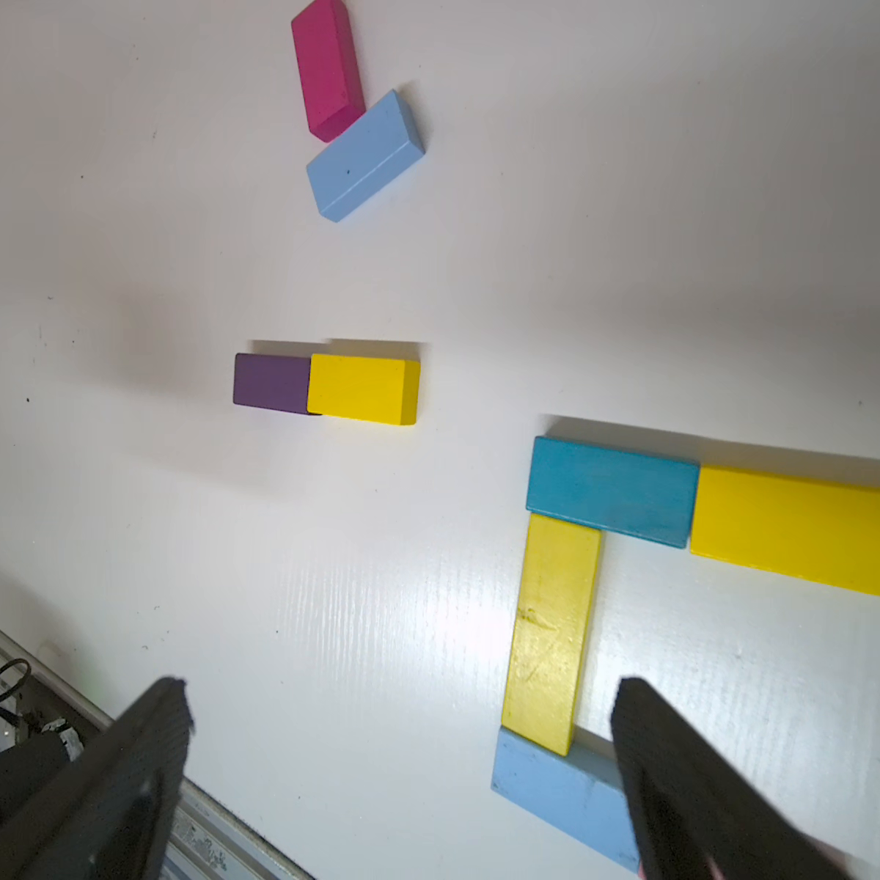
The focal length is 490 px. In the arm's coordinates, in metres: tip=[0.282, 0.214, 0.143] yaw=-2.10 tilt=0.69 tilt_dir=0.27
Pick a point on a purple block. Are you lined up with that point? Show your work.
Purple block: at (272, 380)
Going straight down, the gripper lands at: (549, 569)
Offset right in the image ≈ -0.152 m
Offset up in the image ≈ 0.078 m
Image right, in the arm's axes = (cos(yaw), sin(yaw)) = (cos(-2.10), sin(-2.10)) = (-0.505, -0.863)
Image up, in the arm's axes = (-sin(yaw), cos(yaw)) = (0.863, -0.505)
Move = offset right * image right + offset up * image up = -0.152 * (-0.505, -0.863) + 0.078 * (0.863, -0.505) = (0.144, 0.092) m
Target = tip + move = (0.282, 0.214) + (0.144, 0.092) = (0.426, 0.306) m
Distance to move = sqrt(0.144^2 + 0.092^2) = 0.171 m
Lined up (within 0.02 m)? 0.171 >= 0.02, so no
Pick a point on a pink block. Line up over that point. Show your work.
Pink block: at (331, 83)
Going straight down, the gripper lands at: (549, 569)
Offset right in the image ≈ -0.110 m
Offset up in the image ≈ 0.216 m
Image right, in the arm's axes = (cos(yaw), sin(yaw)) = (cos(-2.10), sin(-2.10)) = (-0.505, -0.863)
Image up, in the arm's axes = (-sin(yaw), cos(yaw)) = (0.863, -0.505)
Move = offset right * image right + offset up * image up = -0.110 * (-0.505, -0.863) + 0.216 * (0.863, -0.505) = (0.242, -0.014) m
Target = tip + move = (0.282, 0.214) + (0.242, -0.014) = (0.524, 0.200) m
Distance to move = sqrt(0.242^2 + (-0.014)^2) = 0.242 m
Lined up already (within 0.02 m)? 0.242 >= 0.02, so no
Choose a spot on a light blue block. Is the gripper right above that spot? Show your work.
Light blue block: at (375, 151)
Going straight down, the gripper lands at: (549, 569)
Offset right in the image ≈ -0.083 m
Offset up in the image ≈ 0.177 m
Image right, in the arm's axes = (cos(yaw), sin(yaw)) = (cos(-2.10), sin(-2.10)) = (-0.505, -0.863)
Image up, in the arm's axes = (-sin(yaw), cos(yaw)) = (0.863, -0.505)
Move = offset right * image right + offset up * image up = -0.083 * (-0.505, -0.863) + 0.177 * (0.863, -0.505) = (0.195, -0.018) m
Target = tip + move = (0.282, 0.214) + (0.195, -0.018) = (0.477, 0.196) m
Distance to move = sqrt(0.195^2 + (-0.018)^2) = 0.196 m
Lined up (within 0.02 m)? 0.196 >= 0.02, so no
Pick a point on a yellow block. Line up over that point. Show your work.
Yellow block: at (829, 533)
Going straight down, the gripper lands at: (549, 569)
Offset right in the image ≈ 0.086 m
Offset up in the image ≈ 0.023 m
Image right, in the arm's axes = (cos(yaw), sin(yaw)) = (cos(-2.10), sin(-2.10)) = (-0.505, -0.863)
Image up, in the arm's axes = (-sin(yaw), cos(yaw)) = (0.863, -0.505)
Move = offset right * image right + offset up * image up = 0.086 * (-0.505, -0.863) + 0.023 * (0.863, -0.505) = (-0.024, -0.086) m
Target = tip + move = (0.282, 0.214) + (-0.024, -0.086) = (0.258, 0.128) m
Distance to move = sqrt((-0.024)^2 + (-0.086)^2) = 0.089 m
Lined up already (within 0.02 m)? 0.089 >= 0.02, so no
